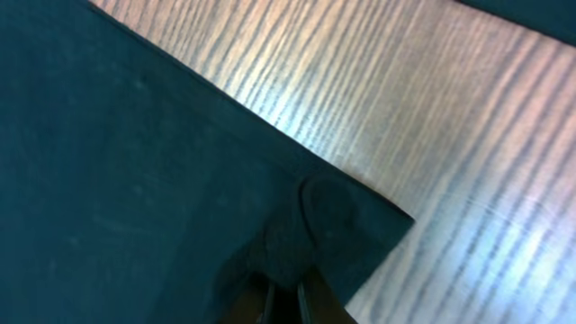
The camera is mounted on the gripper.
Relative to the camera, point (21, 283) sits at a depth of 21.5cm.
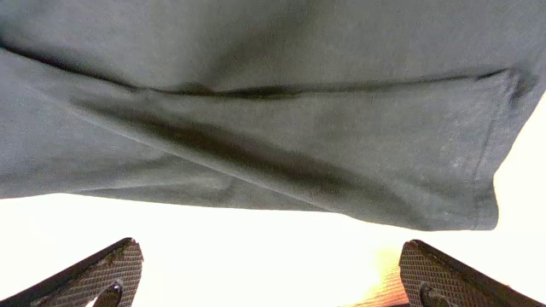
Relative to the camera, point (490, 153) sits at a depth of 24.4cm.
